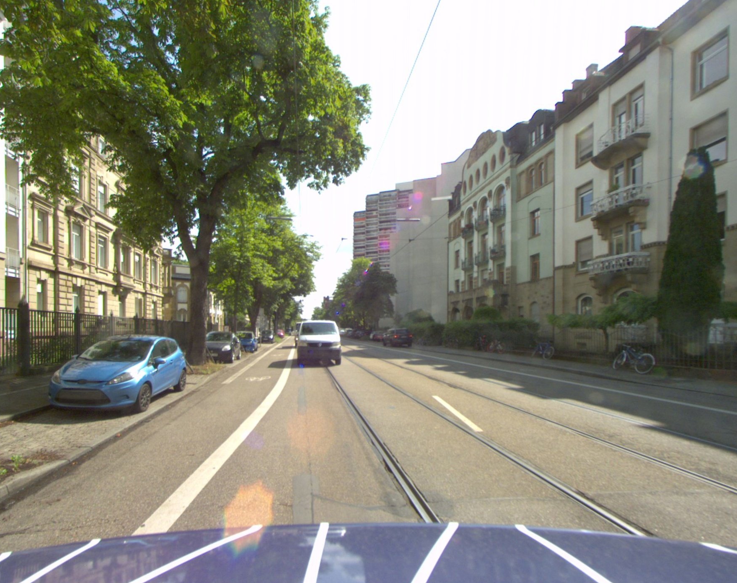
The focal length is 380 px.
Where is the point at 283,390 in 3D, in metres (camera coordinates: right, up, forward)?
(-2.35, -2.71, 10.03)

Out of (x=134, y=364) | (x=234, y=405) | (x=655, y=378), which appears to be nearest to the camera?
(x=134, y=364)

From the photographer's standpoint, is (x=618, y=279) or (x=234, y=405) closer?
(x=234, y=405)

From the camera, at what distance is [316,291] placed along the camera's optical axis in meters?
59.6

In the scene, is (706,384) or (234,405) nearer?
(234,405)

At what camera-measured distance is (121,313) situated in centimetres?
2818

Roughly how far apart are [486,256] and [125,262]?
32610 mm

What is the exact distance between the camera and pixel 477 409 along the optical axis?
796 cm

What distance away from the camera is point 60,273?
20040mm

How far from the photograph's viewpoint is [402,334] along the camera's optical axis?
34.5m

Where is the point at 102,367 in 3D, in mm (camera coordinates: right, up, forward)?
(-5280, -1491, 6890)

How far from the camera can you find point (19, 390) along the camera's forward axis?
8.39 metres

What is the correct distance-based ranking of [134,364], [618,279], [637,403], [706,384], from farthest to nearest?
[618,279], [706,384], [637,403], [134,364]

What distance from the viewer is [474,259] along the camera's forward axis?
4083cm

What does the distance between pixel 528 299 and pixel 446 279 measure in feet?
74.4

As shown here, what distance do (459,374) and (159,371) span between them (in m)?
10.1

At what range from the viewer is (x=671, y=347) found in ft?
46.1

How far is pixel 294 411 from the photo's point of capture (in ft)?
24.3

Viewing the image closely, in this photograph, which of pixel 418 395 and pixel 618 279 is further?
pixel 618 279

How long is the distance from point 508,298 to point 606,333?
42.9 feet

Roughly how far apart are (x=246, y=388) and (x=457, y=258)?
39576mm

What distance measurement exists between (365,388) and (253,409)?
366 centimetres

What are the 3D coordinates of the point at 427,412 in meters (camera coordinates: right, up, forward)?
(1.14, -2.40, 7.45)
